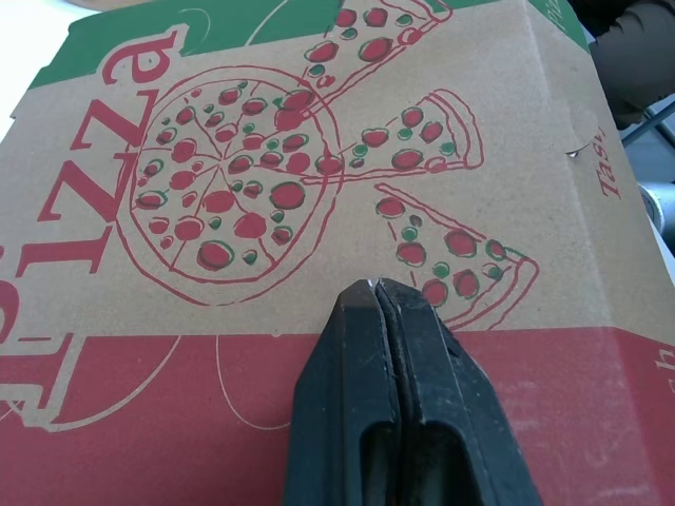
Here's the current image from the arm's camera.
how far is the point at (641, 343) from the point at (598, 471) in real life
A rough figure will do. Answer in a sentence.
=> The direct distance between the point at (598, 471) and the point at (641, 343) works out to 3 cm.
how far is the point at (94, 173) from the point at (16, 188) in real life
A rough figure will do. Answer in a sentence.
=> The direct distance between the point at (16, 188) and the point at (94, 173) works out to 3 cm.
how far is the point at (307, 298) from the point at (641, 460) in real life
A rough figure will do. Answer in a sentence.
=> The direct distance between the point at (641, 460) and the point at (307, 298) works out to 8 cm.
